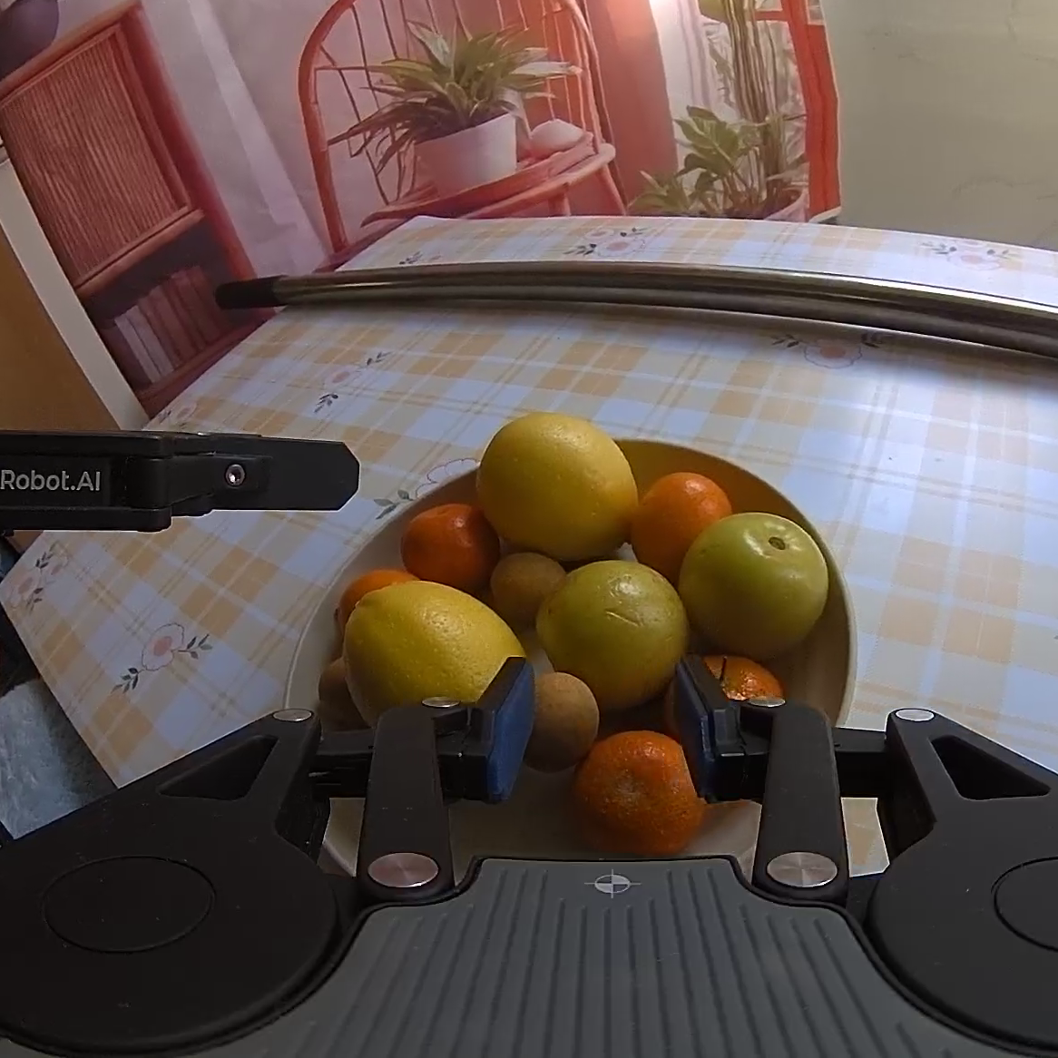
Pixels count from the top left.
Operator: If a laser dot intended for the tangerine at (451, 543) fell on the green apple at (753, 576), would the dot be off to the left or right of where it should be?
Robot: Right.
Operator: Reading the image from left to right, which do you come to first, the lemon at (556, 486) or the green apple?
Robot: The lemon.
